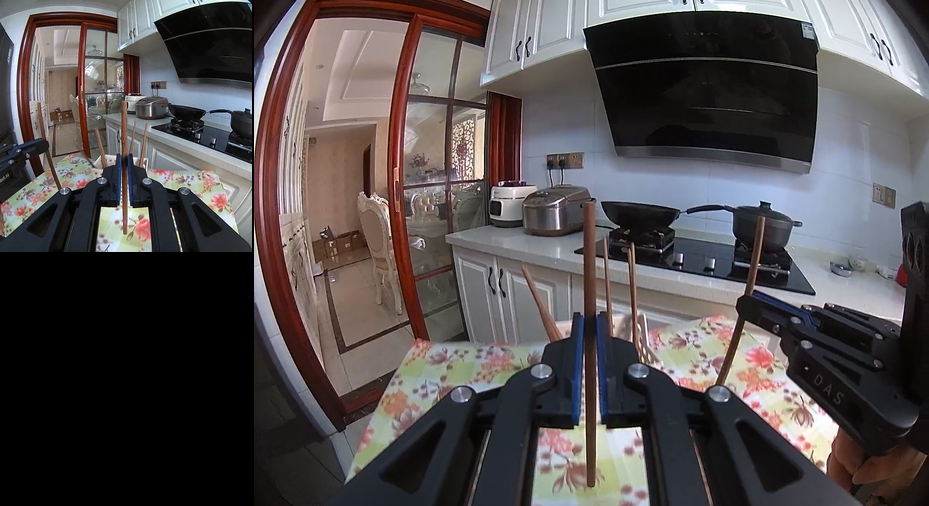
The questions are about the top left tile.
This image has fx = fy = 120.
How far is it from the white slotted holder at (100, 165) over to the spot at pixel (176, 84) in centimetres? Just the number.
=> 117
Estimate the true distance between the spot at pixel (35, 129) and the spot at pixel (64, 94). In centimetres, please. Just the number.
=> 426
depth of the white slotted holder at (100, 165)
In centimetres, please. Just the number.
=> 34
